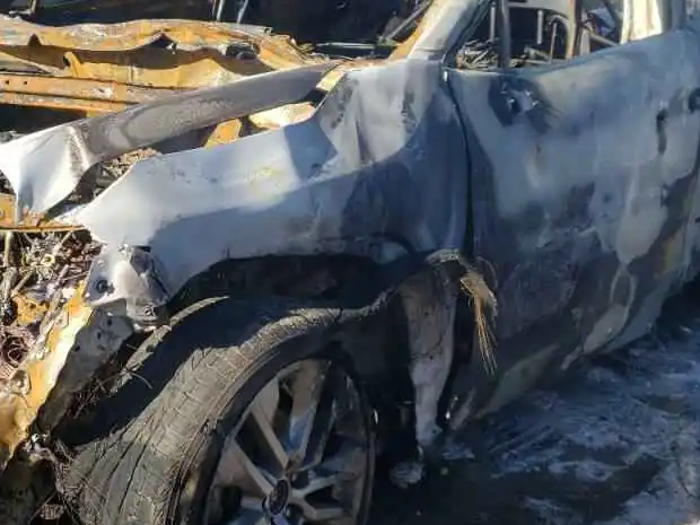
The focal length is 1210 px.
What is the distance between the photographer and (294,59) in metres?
3.27

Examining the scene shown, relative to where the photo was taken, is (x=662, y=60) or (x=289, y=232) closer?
(x=289, y=232)

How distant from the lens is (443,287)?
306 centimetres

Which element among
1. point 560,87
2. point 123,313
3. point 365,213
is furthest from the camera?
point 560,87

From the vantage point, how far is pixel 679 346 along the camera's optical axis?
16.0 ft

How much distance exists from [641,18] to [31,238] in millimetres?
2220

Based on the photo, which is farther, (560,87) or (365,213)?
(560,87)

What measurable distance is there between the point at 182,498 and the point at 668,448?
6.83ft

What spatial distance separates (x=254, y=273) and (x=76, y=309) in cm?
57

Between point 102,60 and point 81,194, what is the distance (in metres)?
1.08

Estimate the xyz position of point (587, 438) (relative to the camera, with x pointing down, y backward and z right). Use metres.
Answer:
(0.58, -4.05, 0.77)

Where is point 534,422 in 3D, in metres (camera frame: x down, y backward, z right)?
(0.54, -4.14, 0.62)

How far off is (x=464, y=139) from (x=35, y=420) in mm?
1325

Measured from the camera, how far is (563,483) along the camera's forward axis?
3.75m

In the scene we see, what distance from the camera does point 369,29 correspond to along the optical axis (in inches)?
201

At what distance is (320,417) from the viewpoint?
2.88 metres

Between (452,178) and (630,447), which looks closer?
(452,178)

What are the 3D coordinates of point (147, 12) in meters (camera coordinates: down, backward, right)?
(-0.94, -4.50, -0.76)

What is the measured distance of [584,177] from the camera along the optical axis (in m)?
3.50

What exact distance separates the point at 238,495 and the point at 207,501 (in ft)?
0.57

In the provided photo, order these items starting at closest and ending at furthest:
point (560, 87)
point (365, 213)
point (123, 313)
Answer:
point (123, 313), point (365, 213), point (560, 87)

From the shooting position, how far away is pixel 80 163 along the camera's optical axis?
101 inches

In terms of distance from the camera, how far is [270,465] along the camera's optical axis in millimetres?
2741
